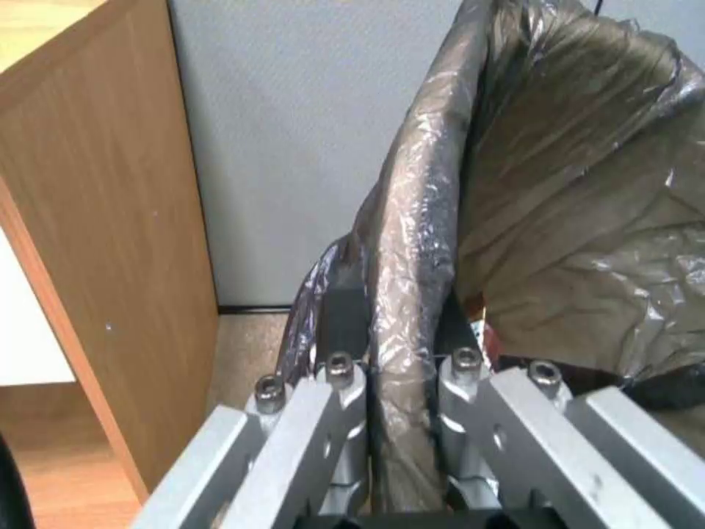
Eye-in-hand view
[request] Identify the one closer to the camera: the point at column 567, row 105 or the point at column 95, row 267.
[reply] the point at column 567, row 105
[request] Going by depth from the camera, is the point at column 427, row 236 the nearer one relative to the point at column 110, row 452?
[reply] yep
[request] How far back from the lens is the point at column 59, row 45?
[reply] 26.0 centimeters
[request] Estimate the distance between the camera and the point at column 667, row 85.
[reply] 16.0 centimeters
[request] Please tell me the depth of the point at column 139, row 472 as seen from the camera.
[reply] 36.1 centimeters
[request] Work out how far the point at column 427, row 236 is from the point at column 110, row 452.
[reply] 52.4 centimeters
